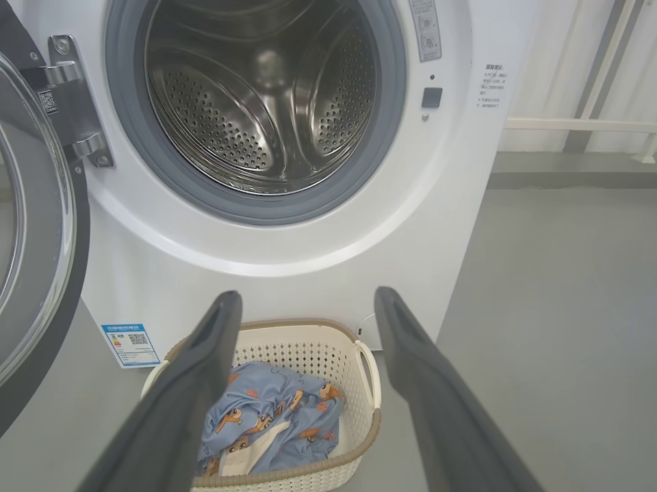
the depth at the spot at pixel (92, 337)?
Answer:
Approximately 652 mm.
the depth at the spot at pixel (333, 434)?
Answer:
Approximately 511 mm.
the depth at the spot at pixel (501, 104)?
Answer:
Approximately 406 mm.
the depth at the spot at pixel (530, 350)?
Answer:
Approximately 669 mm.
the depth at the spot at pixel (326, 117)?
Answer:
Approximately 432 mm.
the depth at the spot at pixel (245, 172)?
Answer:
Approximately 458 mm.
